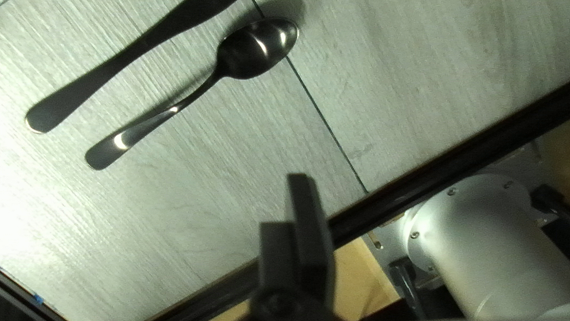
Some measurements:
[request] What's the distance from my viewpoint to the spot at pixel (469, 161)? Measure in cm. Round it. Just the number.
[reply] 52
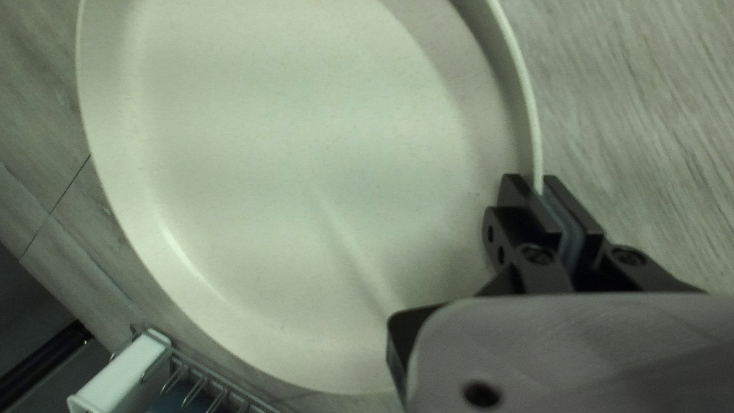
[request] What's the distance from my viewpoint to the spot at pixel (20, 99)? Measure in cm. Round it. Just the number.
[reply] 36
